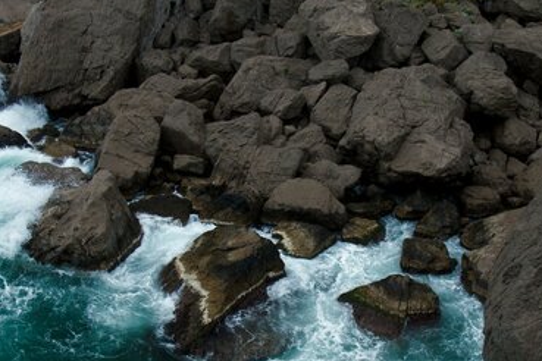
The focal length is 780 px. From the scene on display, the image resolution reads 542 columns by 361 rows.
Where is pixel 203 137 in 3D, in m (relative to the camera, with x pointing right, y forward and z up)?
(-2.27, 26.41, 1.45)

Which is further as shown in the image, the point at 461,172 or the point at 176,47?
the point at 176,47

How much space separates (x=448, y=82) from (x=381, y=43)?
326 centimetres

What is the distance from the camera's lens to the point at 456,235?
2257 cm

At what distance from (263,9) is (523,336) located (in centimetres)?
2184

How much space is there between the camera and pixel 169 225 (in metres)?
23.7

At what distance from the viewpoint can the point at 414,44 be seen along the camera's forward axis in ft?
91.3

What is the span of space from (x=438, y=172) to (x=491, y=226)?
2184mm

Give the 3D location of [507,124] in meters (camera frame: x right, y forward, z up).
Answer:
(7.57, 24.76, 1.81)

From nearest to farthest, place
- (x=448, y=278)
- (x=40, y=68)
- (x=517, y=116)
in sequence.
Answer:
(x=448, y=278) → (x=517, y=116) → (x=40, y=68)

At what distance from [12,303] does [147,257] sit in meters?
3.85

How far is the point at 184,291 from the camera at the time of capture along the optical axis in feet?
66.5

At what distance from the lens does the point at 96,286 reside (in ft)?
69.7

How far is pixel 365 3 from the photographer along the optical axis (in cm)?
2896

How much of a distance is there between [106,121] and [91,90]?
2.52m

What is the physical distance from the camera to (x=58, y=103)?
30717mm

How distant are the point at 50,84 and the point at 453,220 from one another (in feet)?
55.3

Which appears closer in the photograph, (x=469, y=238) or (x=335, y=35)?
(x=469, y=238)

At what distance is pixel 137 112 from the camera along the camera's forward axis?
87.7 ft

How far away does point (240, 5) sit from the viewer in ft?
105

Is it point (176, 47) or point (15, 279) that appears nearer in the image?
point (15, 279)

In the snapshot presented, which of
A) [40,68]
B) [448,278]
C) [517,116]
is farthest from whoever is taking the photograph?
[40,68]

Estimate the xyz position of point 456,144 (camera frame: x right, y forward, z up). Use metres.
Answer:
(5.48, 22.95, 1.07)
